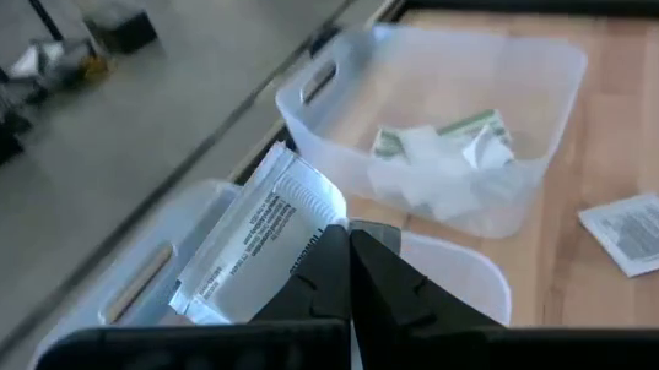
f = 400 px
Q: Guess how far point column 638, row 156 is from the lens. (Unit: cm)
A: Approximately 31.0 centimetres.
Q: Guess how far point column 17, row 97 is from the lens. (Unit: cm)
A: Approximately 236.3 centimetres.
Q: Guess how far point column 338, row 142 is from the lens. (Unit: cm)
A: Approximately 38.1 centimetres.
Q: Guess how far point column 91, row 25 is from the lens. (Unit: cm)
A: Approximately 269.4 centimetres.
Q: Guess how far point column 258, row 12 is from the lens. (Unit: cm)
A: Approximately 286.4 centimetres.
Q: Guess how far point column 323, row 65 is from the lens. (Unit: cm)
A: Approximately 34.9 centimetres.
